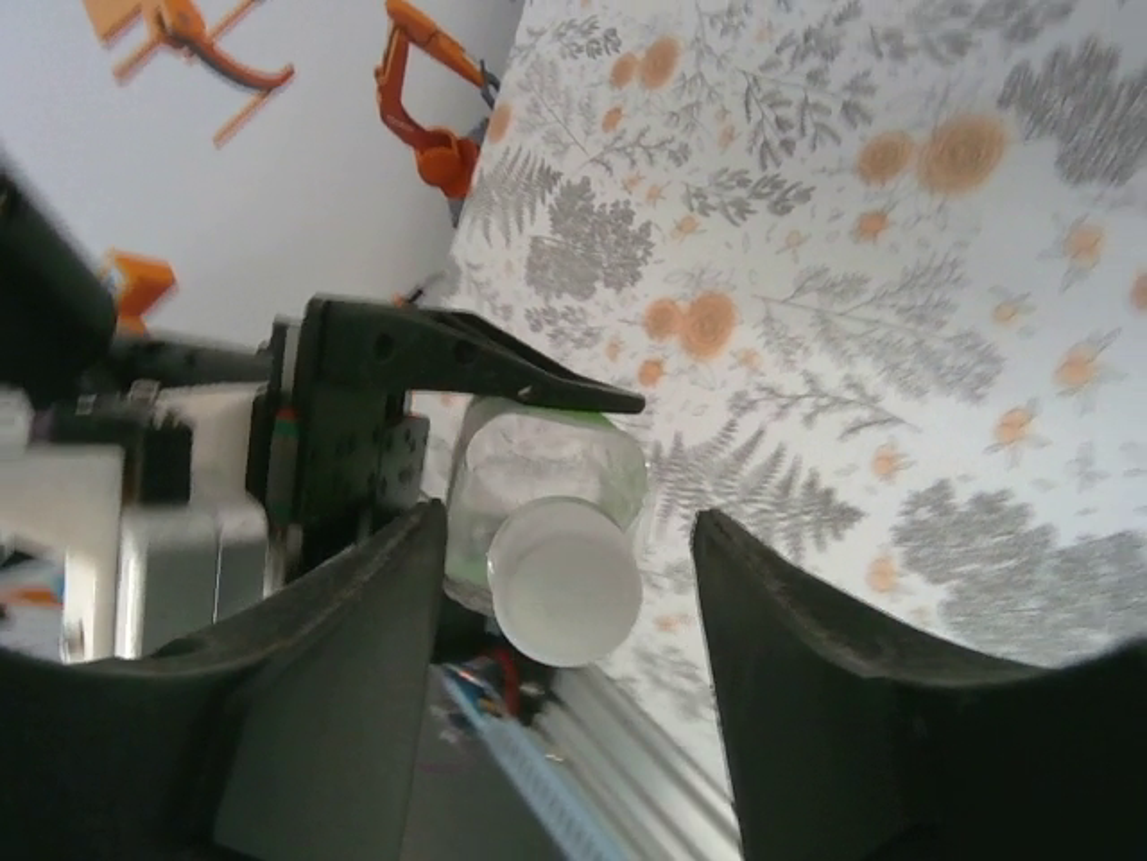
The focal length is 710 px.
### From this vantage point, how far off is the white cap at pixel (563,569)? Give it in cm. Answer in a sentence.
Relative to the camera, the white cap at pixel (563,569) sits at a depth of 14.5 centimetres.

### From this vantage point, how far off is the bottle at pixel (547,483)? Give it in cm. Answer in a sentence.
Relative to the camera, the bottle at pixel (547,483) sits at a depth of 18.0 centimetres.

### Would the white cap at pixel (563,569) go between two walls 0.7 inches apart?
No

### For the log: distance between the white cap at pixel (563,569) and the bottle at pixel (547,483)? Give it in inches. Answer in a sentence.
Between the white cap at pixel (563,569) and the bottle at pixel (547,483), the distance is 1.5 inches.

